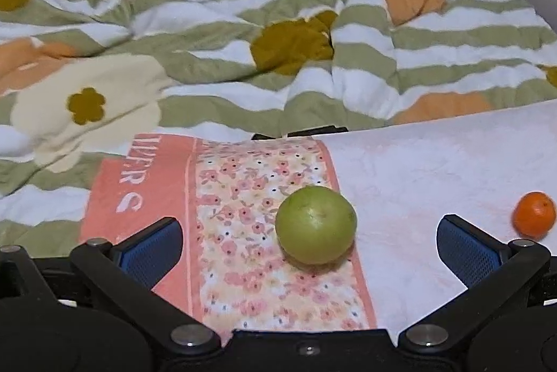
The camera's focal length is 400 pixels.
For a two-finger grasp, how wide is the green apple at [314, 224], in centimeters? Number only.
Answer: 5.1
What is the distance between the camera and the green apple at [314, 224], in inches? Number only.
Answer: 9.4
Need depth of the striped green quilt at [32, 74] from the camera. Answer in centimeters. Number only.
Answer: 59.7
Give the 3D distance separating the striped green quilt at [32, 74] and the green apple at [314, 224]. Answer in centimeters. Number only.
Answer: 64.4
